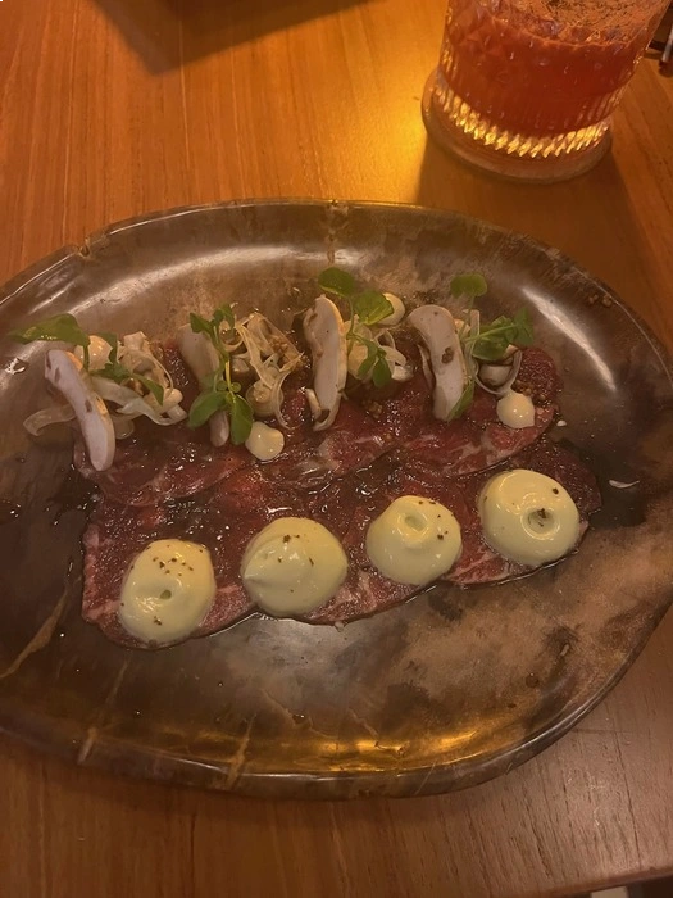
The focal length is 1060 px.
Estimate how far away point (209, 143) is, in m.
0.466
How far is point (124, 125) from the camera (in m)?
0.467
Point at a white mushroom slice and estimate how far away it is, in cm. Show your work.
Position in the image: (326, 358)
Opposite edges: (324, 296), (328, 426)
Size in pixels = sqrt((328 - 324)^2 + (426 - 296)^2) = 130 px
True size: about 4.6 cm
Distance from the camera = focal length * true size / size in pixels = 1060 * 4.6 / 130 = 37.5 cm
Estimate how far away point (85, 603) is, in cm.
34.6
